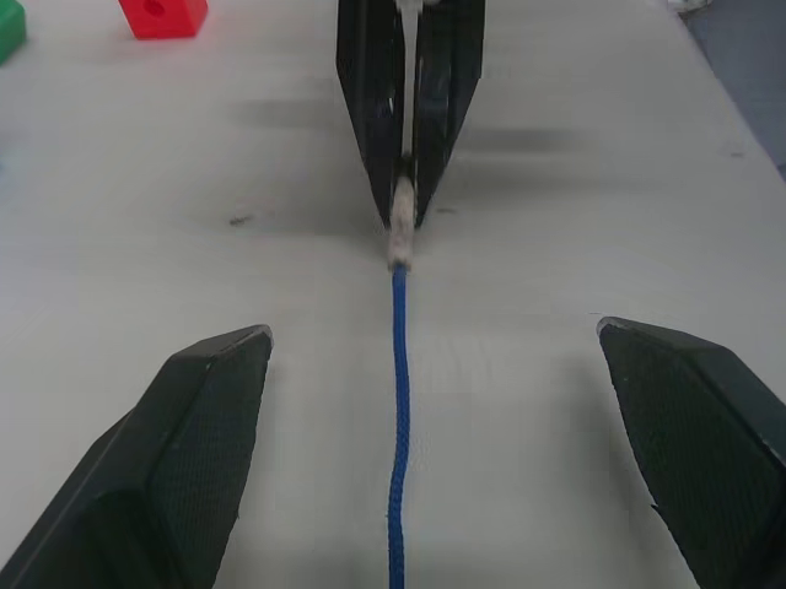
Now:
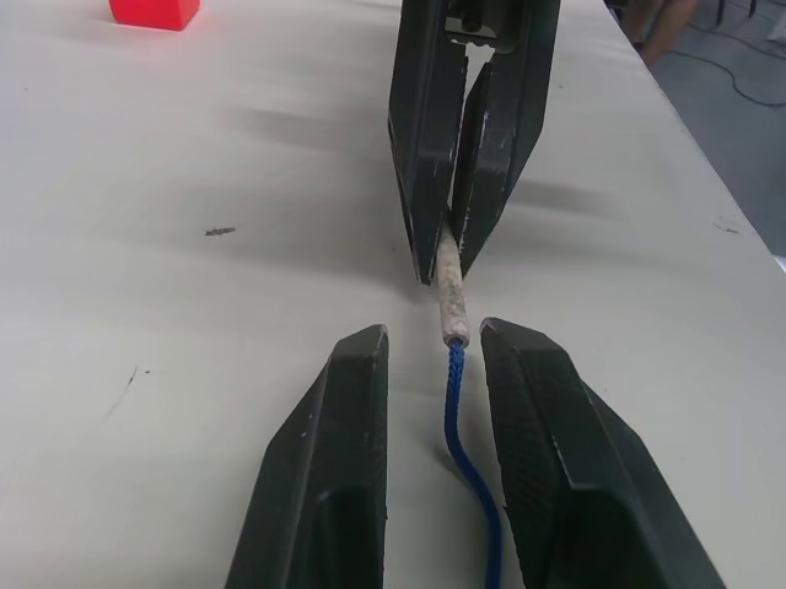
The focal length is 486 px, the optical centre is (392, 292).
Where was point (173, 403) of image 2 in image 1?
hidden
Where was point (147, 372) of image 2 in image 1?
hidden
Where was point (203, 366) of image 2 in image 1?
hidden
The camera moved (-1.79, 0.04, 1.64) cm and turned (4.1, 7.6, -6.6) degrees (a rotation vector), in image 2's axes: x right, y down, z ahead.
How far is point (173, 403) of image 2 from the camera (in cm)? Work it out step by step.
In image 1: hidden, so can't triangulate
Depth ≈ 9.8 cm
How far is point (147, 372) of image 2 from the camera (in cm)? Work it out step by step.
In image 1: hidden, so can't triangulate
Depth ≈ 10.2 cm
